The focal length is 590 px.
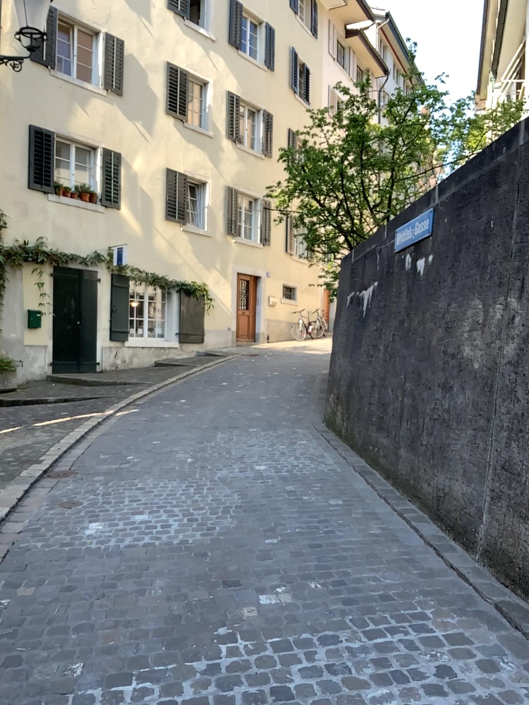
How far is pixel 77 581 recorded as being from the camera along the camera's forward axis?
9.94ft

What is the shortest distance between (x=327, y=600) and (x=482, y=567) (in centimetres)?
89

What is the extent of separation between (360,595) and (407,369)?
2167mm

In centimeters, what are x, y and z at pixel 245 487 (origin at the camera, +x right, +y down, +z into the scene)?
(-16, 109, 469)

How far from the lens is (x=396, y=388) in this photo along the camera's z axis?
16.0 feet

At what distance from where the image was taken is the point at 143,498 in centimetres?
439

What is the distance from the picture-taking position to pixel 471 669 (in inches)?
89.5

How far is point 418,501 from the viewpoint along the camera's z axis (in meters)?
4.14

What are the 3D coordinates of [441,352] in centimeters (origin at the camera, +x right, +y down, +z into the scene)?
(120, 1, 406)

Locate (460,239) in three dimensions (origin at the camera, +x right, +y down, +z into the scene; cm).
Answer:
(130, -74, 396)

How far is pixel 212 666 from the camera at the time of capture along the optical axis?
2.28m

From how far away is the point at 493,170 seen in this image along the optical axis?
353 centimetres

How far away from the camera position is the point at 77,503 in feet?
14.0

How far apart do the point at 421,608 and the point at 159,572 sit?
52.7 inches

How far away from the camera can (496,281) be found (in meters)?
3.43

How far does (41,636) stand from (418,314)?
330 centimetres

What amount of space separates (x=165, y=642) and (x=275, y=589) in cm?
67

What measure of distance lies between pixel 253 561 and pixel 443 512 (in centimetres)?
128
